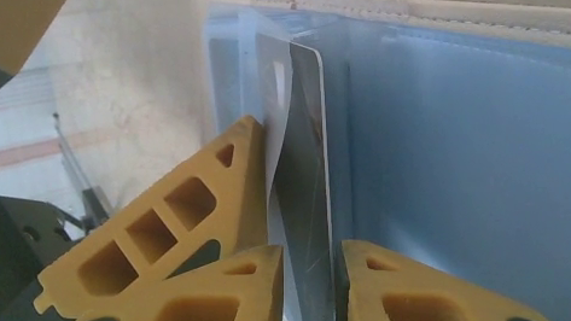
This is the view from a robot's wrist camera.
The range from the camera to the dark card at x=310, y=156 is 0.112 m.
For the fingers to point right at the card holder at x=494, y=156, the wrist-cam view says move up.
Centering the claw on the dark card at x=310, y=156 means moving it 0.001 m left and 0.009 m up.
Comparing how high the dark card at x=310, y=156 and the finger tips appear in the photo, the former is higher.
